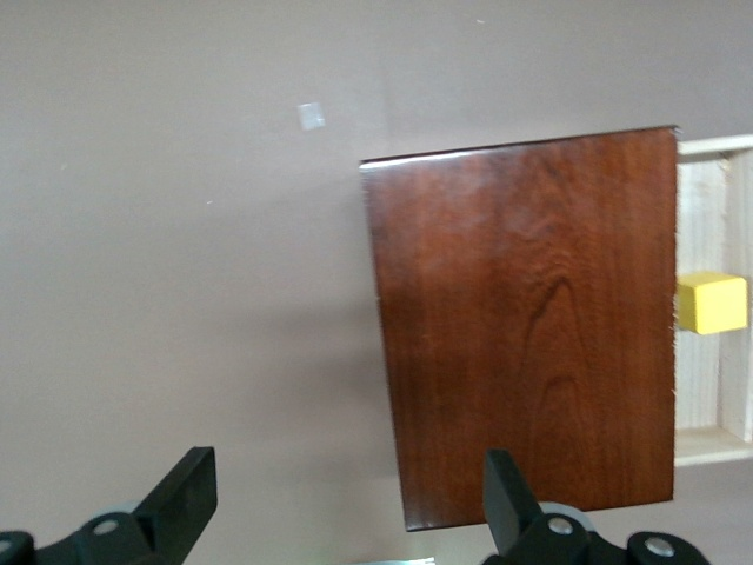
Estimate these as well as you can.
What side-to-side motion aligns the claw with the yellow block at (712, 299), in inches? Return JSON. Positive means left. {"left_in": -13.2}
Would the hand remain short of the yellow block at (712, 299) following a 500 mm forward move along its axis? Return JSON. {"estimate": false}
